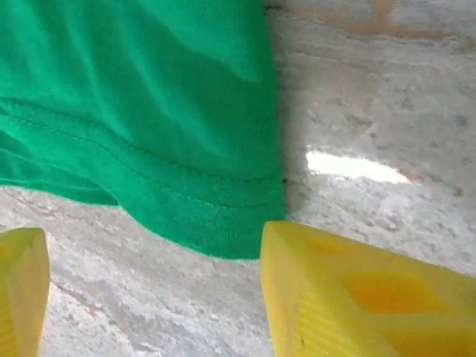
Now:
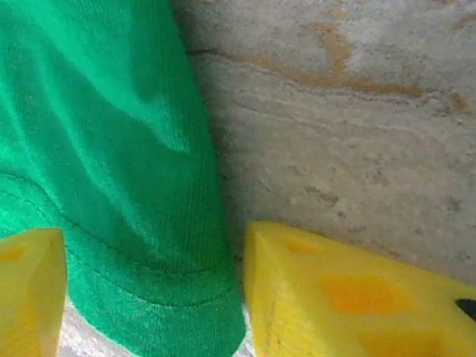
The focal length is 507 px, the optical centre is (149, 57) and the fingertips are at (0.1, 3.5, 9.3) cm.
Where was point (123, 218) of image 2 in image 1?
[195, 140]
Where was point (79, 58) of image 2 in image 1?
[167, 10]
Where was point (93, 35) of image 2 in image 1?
out of view
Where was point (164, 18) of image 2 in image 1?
out of view
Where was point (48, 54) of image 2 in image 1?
[129, 10]
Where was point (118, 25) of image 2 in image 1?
out of view
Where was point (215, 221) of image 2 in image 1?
[275, 140]
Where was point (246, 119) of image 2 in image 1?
[301, 62]
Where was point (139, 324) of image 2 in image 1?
[205, 225]
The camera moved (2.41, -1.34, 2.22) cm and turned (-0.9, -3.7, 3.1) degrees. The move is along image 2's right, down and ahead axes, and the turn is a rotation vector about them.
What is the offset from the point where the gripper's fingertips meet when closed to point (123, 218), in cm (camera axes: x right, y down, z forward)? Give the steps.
In image 1: (195, 140)
Lens distortion: small
Corrected for the turn = (195, 140) rotated by (0.9, 3.7, -3.1) degrees = (232, 129)
Shift in x = 232 − 123 = 109 px
Pixels from centre = 232 − 149 = 83 px
Depth = (focal length × move right − pixels from centre × move ahead) ÷ shift = (507 × 2.41 − 83 × 2.22) ÷ 109 = (1221.87 − 184.26) ÷ 109 = 1037.61 ÷ 109 = 9.5 cm
Right of the camera = (x − centre x) × depth ÷ focal length = (123 − 149) × 9.5 ÷ 507 = -0.5 cm
Down from the camera = (y − centre y) × depth ÷ focal length = (218 − 57) × 9.5 ÷ 507 = 3.0 cm
From the fingertips = (right, down, depth) − fingertips = (-0.5, 3.0, 9.5) − (0.1, 3.5, 9.3) = (-0.6, -0.5, 0.2) cm
Between the fingers? yes
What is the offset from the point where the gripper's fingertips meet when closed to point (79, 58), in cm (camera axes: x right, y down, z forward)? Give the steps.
In image 1: (167, 10)
Lens distortion: small
Corrected for the turn = (167, 10) rotated by (0.9, 3.7, -3.1) degrees = (197, 0)
Shift in x = 197 − 79 = 118 px
Pixels from centre = 197 − 149 = 48 px
Depth = (focal length × move right − pixels from centre × move ahead) ÷ shift = (507 × 2.41 − 48 × 2.22) ÷ 118 = (1221.87 − 106.56) ÷ 118 = 1115.31 ÷ 118 = 9.5 cm
Right of the camera = (x − centre x) × depth ÷ focal length = (79 − 149) × 9.5 ÷ 507 = -1.3 cm
Down from the camera = (y − centre y) × depth ÷ focal length = (58 − 57) × 9.5 ÷ 507 = 0.0 cm
From the fingertips = (right, down, depth) − fingertips = (-1.3, 0.0, 9.5) − (0.1, 3.5, 9.3) = (-1.4, -3.5, 0.2) cm
Between the fingers? no
